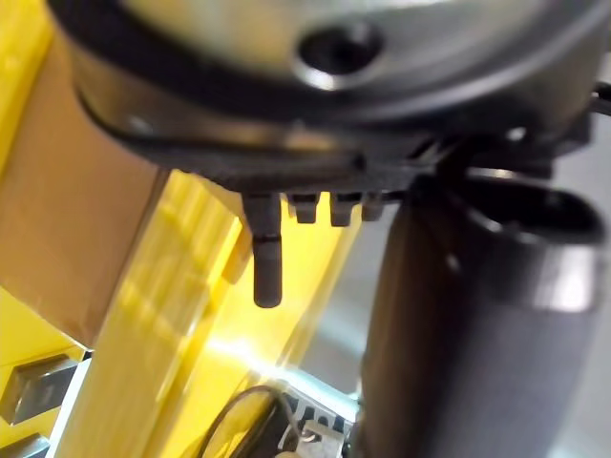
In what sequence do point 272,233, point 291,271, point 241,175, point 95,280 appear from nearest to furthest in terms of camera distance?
point 241,175
point 272,233
point 95,280
point 291,271

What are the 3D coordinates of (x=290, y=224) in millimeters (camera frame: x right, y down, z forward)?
(-18, -13, 187)

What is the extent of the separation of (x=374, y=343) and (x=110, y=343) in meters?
0.136

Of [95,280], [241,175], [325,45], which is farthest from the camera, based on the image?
[95,280]

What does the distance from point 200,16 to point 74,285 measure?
165 millimetres

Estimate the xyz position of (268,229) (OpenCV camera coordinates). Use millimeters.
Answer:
(-20, -6, 113)

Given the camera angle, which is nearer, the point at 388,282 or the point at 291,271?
the point at 388,282

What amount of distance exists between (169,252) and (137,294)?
0.027 meters

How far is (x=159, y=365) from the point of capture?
0.134 metres

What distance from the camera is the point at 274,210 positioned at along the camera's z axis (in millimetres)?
107

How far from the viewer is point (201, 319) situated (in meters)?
0.131

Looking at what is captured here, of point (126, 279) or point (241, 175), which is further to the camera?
point (126, 279)

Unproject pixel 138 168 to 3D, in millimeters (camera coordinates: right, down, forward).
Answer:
(-83, -35, 132)

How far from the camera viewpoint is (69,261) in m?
0.150

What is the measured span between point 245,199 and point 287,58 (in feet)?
0.198

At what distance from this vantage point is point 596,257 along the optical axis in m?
0.043

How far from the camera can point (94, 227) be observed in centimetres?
14.4

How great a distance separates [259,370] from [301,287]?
0.282 ft

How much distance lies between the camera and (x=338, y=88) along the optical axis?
4.6 cm

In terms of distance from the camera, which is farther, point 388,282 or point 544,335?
point 388,282

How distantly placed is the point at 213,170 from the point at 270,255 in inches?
2.49

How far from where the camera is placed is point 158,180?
0.131m

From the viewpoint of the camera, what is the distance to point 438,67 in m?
0.043
